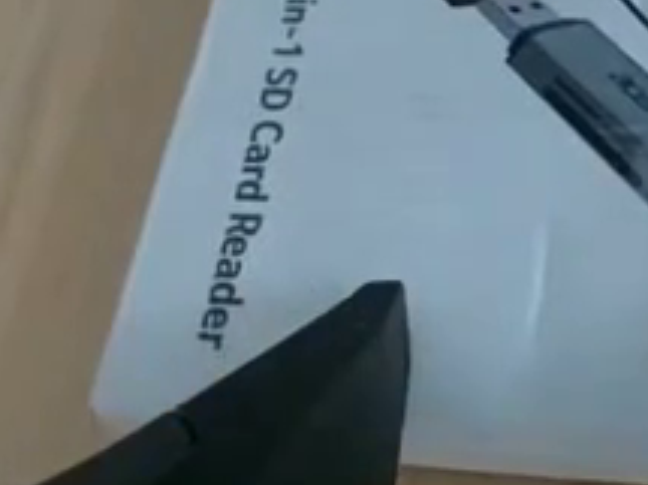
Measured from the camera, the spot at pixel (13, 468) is 12.8 cm away.
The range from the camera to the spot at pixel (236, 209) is 12.1 cm.
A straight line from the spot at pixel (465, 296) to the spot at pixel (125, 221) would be 5.1 cm long.
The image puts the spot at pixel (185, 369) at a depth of 11.5 cm.
